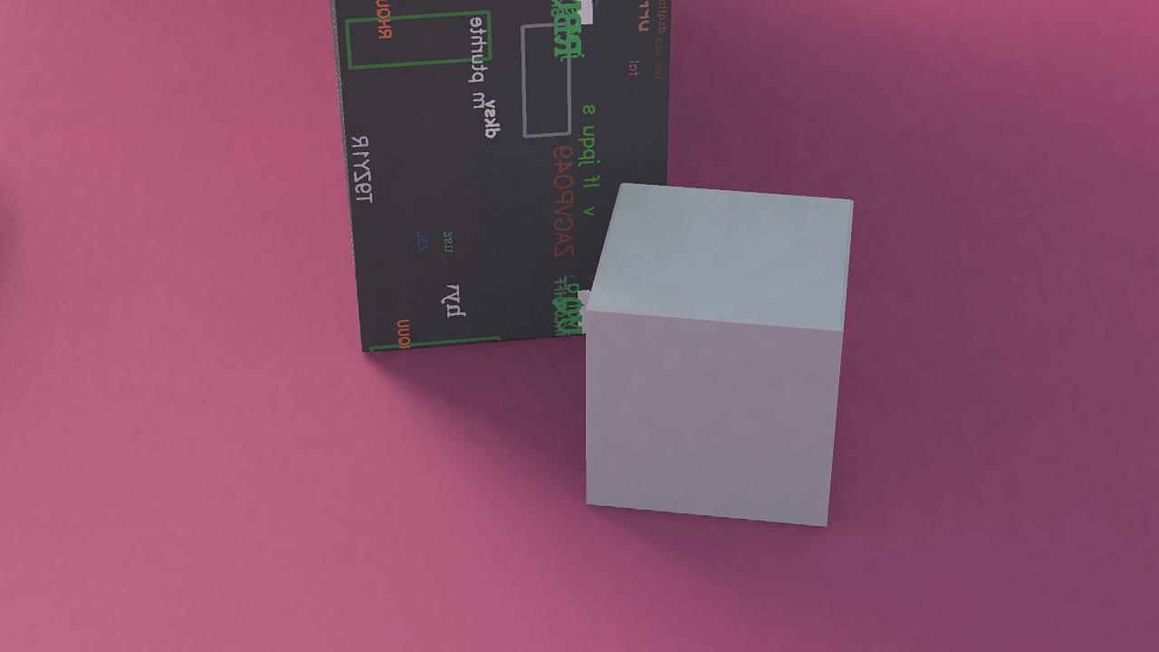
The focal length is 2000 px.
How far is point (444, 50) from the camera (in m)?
0.308
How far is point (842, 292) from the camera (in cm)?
28.6
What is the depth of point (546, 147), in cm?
32.0
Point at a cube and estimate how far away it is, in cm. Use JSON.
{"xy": [716, 353], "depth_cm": 28.4}
